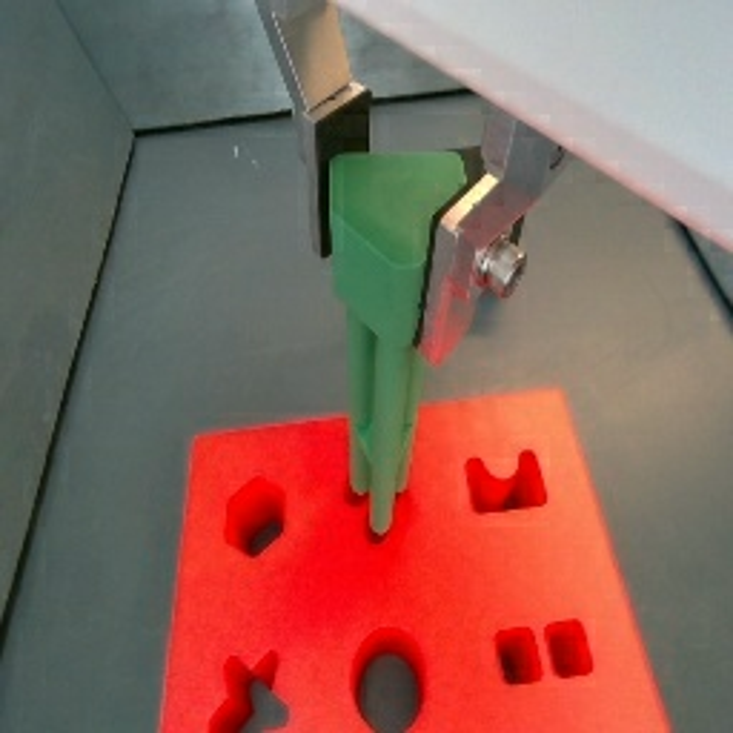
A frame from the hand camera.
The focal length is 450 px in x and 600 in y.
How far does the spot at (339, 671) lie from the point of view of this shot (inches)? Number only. 8.4
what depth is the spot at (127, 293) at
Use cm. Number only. 40.2
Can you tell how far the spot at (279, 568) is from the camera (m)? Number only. 0.236
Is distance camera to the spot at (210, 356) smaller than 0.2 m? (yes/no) no
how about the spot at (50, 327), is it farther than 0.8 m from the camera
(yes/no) no
